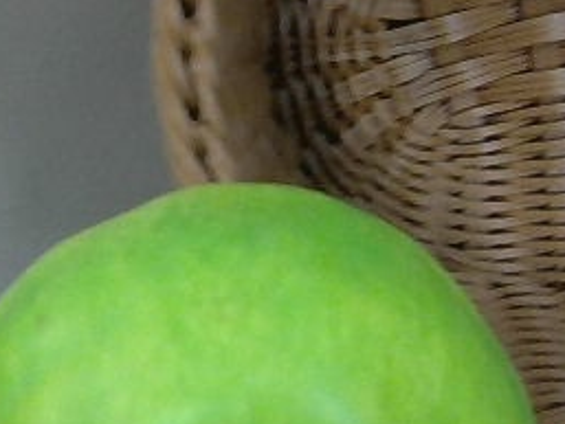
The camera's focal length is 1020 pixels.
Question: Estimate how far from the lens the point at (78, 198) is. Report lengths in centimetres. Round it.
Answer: I'd say 33 cm.

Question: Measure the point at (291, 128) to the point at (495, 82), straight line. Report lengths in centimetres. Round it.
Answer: 7 cm

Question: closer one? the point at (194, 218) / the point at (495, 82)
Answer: It's the point at (194, 218).

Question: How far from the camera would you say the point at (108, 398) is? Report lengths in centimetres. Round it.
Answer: Estimated at 12 cm.

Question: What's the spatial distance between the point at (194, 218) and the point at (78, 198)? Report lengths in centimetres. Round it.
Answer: Approximately 19 cm.

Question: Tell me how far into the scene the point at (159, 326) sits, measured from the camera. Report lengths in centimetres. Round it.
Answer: I'd estimate 13 cm.

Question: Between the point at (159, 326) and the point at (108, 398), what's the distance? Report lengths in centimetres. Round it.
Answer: It comes to 1 cm.

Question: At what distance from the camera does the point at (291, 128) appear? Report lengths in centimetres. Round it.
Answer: The depth is 33 cm.

